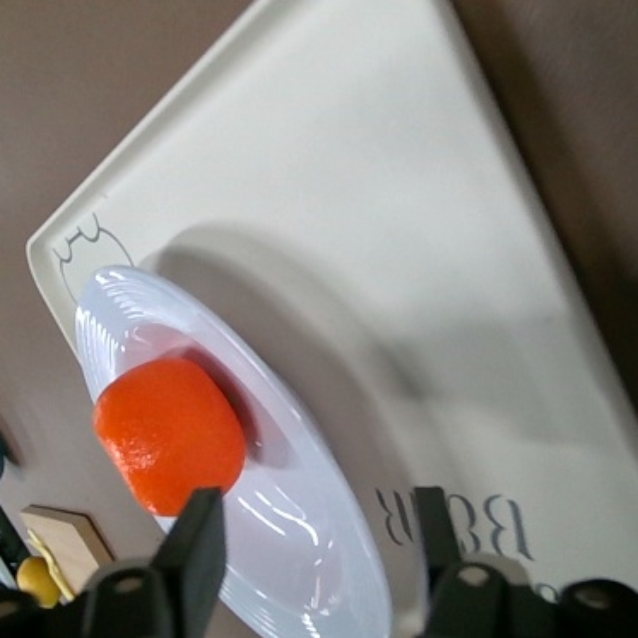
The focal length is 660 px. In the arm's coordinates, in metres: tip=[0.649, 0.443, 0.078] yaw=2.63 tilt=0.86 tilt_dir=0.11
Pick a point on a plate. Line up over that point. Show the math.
Plate: at (271, 513)
Spot straight below the gripper: (481, 374)
Offset right in the picture ≈ -0.090 m
Offset up in the picture ≈ -0.126 m
Picture right, in the arm's axes = (cos(yaw), sin(yaw)) = (cos(2.63), sin(2.63)) = (-0.872, 0.490)
Picture up, in the arm's axes = (-sin(yaw), cos(yaw)) = (-0.490, -0.872)
Move = offset right * picture right + offset up * picture up = -0.090 * (-0.872, 0.490) + (-0.126) * (-0.490, -0.872) = (0.140, 0.066) m
Target = tip + move = (0.649, 0.443) + (0.140, 0.066) = (0.789, 0.509) m
Distance to move = sqrt(0.140^2 + 0.066^2) = 0.155 m
Lined up to begin with (within 0.02 m)? 0.155 >= 0.02, so no
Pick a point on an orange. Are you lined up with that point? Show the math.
Orange: at (165, 433)
Spot straight below the gripper: (481, 374)
Offset right in the picture ≈ -0.110 m
Offset up in the picture ≈ -0.061 m
Picture right, in the arm's axes = (cos(yaw), sin(yaw)) = (cos(2.63), sin(2.63)) = (-0.872, 0.490)
Picture up, in the arm's axes = (-sin(yaw), cos(yaw)) = (-0.490, -0.872)
Move = offset right * picture right + offset up * picture up = -0.110 * (-0.872, 0.490) + (-0.061) * (-0.490, -0.872) = (0.126, -0.001) m
Target = tip + move = (0.649, 0.443) + (0.126, -0.001) = (0.775, 0.442) m
Distance to move = sqrt(0.126^2 + (-0.001)^2) = 0.126 m
Lined up (within 0.02 m)? 0.126 >= 0.02, so no
